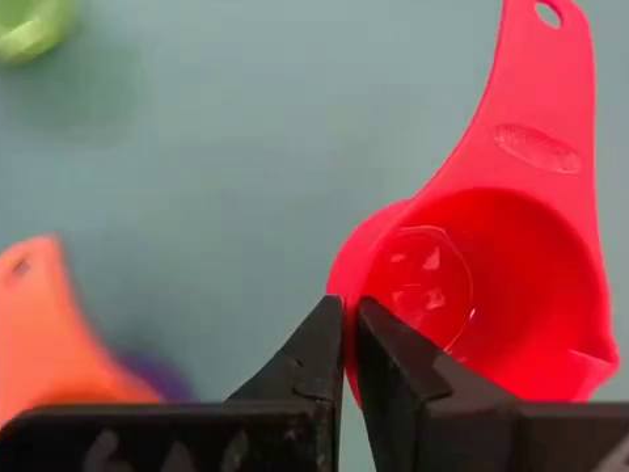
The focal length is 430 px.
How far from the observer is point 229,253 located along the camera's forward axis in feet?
0.748

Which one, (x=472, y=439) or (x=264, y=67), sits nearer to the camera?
(x=472, y=439)

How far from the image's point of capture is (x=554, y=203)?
114mm

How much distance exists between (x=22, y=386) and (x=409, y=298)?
155 millimetres

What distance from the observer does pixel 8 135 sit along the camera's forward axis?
0.217 meters

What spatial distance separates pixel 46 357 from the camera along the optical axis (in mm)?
168

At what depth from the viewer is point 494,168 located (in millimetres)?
112

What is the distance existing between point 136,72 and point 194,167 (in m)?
0.059

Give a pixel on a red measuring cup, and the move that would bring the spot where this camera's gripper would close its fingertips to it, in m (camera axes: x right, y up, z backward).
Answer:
(502, 289), offset (0.050, 0.003, -0.024)

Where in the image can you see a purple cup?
(155, 384)

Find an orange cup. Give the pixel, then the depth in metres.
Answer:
(36, 333), 0.171 metres

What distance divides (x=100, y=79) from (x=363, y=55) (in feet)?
0.469

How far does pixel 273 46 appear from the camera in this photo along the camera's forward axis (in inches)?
9.17

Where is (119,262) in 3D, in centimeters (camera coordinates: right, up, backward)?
(-10.3, -1.4, -22.2)

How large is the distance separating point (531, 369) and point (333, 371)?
0.282ft

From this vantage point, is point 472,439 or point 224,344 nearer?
point 472,439

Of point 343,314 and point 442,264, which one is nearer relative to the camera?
point 343,314

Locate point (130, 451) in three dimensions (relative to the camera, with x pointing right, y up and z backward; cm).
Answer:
(-1.6, -1.8, -3.6)

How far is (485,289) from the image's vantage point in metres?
0.137

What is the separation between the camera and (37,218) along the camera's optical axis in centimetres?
21.8
